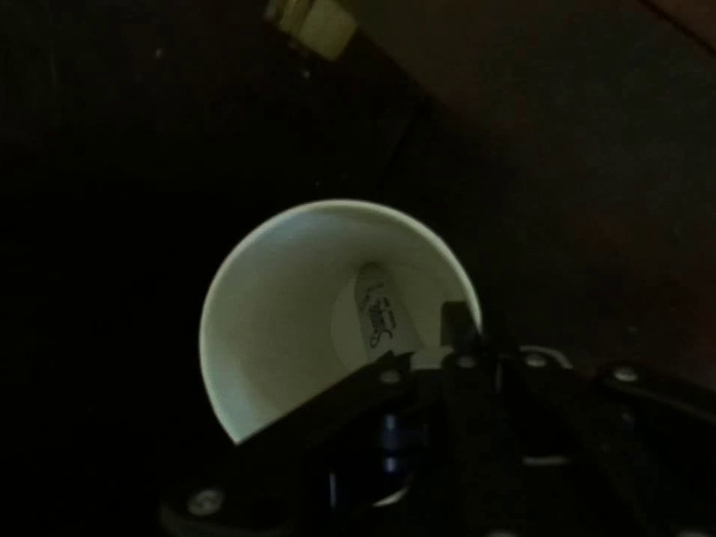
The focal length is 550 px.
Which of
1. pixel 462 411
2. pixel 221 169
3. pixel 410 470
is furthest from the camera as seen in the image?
pixel 221 169

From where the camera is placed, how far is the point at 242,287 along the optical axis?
177mm

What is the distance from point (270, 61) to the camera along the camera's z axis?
20.9cm

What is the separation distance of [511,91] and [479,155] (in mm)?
37

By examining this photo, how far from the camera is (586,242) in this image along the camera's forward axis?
0.908 feet

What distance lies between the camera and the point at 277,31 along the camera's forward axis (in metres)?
0.202

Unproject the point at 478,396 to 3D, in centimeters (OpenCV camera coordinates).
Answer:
(2.4, 2.5, 10.6)

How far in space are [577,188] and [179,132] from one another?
19.5 cm

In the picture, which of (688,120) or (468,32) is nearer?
(688,120)

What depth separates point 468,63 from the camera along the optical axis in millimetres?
306

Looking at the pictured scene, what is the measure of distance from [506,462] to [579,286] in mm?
213

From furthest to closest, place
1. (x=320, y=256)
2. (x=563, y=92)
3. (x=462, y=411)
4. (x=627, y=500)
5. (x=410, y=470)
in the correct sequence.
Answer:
1. (x=563, y=92)
2. (x=320, y=256)
3. (x=410, y=470)
4. (x=462, y=411)
5. (x=627, y=500)

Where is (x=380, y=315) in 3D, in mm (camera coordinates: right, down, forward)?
(8, 17, 193)

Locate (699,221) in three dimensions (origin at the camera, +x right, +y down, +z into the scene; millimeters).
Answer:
(161, -22, 253)

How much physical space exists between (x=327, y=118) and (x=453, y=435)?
0.192m

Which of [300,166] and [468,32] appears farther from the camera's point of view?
[468,32]

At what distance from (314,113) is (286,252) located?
9.3cm

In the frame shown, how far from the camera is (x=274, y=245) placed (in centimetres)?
17.4

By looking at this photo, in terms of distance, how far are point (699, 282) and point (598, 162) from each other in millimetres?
75

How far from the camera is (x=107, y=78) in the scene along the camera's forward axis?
6.46 inches

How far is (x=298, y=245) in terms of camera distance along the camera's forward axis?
180 millimetres

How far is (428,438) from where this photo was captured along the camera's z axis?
0.407 feet

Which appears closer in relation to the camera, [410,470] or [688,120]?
[410,470]
